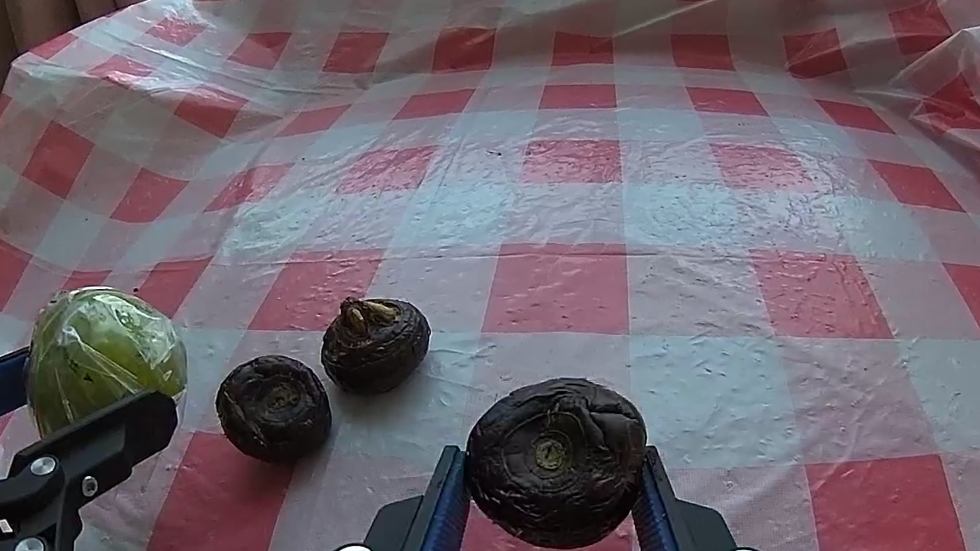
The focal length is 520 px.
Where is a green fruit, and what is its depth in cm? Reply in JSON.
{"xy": [104, 347], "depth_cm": 10.5}
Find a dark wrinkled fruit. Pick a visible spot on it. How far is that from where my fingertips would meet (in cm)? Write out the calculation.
Where the fingertips would meet: at (554, 478), depth ≈ 12.9 cm
Dark wrinkled fruit: at (553, 458), depth ≈ 11.0 cm
Ahead = object depth - fingertip depth = 11.0 - 12.9 = -1.9 cm
Right of the fingertips ≈ 0.0 cm
Down from the fingertips ≈ -1.0 cm
Distance = √(ahead² + right² + down²) = √((-1.9)² + 0.0² + (-1.0)²) = 2.1 cm
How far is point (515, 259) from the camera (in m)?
0.23
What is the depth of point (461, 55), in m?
0.44
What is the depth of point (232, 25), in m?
0.43
